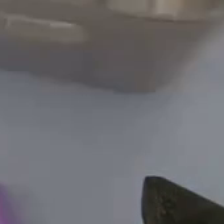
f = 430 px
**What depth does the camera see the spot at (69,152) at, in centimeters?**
Depth: 16.8cm.

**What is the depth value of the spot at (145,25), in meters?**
I'd estimate 0.104m.

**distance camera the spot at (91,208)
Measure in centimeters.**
Its depth is about 16.2cm.

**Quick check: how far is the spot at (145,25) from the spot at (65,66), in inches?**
About 2.1in, straight-line.

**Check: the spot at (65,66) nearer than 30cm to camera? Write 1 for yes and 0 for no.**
1

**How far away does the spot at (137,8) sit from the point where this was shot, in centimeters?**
It's roughly 18.4cm from the lens.

